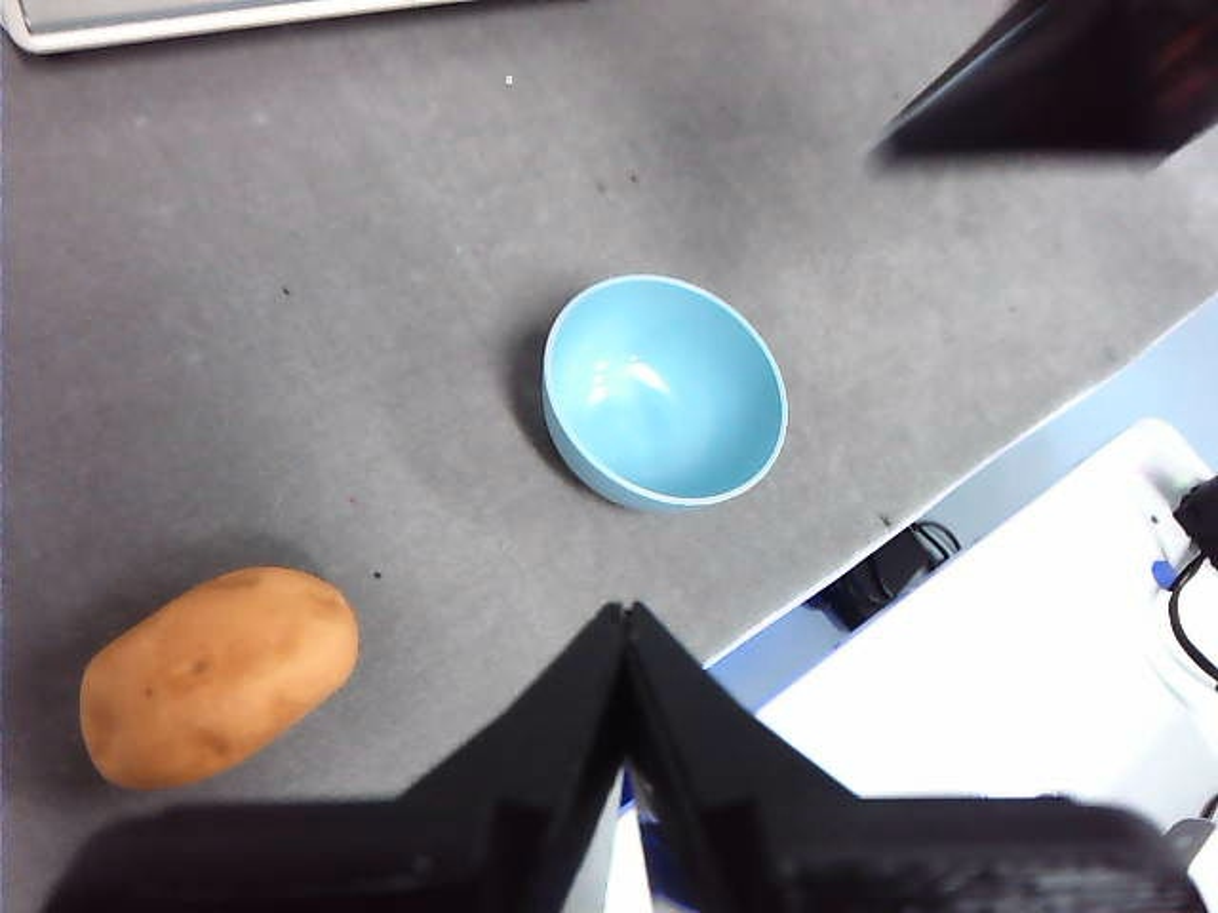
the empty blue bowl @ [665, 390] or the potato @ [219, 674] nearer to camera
The potato
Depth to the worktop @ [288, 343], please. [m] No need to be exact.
Roughly 0.40 m
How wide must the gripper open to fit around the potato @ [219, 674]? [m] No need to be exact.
Roughly 0.06 m
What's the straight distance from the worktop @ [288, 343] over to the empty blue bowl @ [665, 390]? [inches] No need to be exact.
Roughly 7 in
